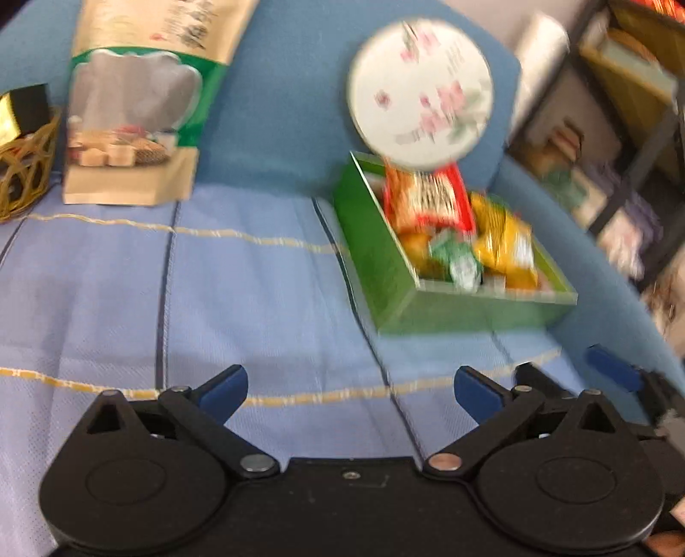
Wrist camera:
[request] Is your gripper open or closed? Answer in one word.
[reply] Open
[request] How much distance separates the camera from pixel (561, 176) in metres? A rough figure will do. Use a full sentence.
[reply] The distance between the lens and pixel (561, 176) is 0.52 meters.
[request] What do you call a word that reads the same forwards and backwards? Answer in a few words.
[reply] A palindrome
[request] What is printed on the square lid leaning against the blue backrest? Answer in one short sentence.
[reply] The lid is round, not square, and has pink flowers on it.
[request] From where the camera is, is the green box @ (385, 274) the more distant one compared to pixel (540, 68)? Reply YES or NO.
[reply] NO
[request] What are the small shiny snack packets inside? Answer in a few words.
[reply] An open green box
